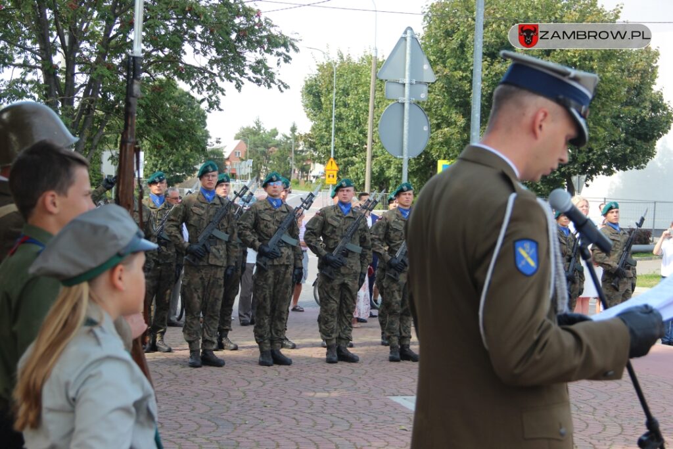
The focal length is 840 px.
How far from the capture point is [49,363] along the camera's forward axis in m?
2.23

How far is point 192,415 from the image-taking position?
7043mm

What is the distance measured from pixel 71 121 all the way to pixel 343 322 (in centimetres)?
615

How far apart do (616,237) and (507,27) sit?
2384cm

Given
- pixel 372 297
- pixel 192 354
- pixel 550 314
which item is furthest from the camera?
pixel 372 297

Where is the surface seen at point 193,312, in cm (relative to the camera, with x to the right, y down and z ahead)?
(-164, 101, 961)

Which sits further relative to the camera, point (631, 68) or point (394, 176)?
point (394, 176)

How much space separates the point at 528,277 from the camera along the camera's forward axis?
2135mm

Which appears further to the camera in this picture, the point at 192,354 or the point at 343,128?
the point at 343,128

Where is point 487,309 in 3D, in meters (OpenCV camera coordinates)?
(0.39, 0.22, 2.17)

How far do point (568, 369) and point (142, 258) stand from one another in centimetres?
125

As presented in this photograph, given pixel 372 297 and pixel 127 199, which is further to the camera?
pixel 372 297

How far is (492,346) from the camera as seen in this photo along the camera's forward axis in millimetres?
2168

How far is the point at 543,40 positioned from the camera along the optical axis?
10094 millimetres

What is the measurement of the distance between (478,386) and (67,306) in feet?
3.80

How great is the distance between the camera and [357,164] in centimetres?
6016

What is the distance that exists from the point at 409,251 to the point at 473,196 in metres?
0.41

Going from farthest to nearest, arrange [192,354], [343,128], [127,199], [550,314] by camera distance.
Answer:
[343,128] → [192,354] → [127,199] → [550,314]

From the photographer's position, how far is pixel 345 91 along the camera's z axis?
67.6 metres

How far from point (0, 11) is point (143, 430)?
12.4 meters

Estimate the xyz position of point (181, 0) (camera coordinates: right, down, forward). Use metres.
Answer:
(-2.55, -3.68, 13.75)

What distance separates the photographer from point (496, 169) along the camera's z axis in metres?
2.36

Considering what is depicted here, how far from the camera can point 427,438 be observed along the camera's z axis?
2.47m
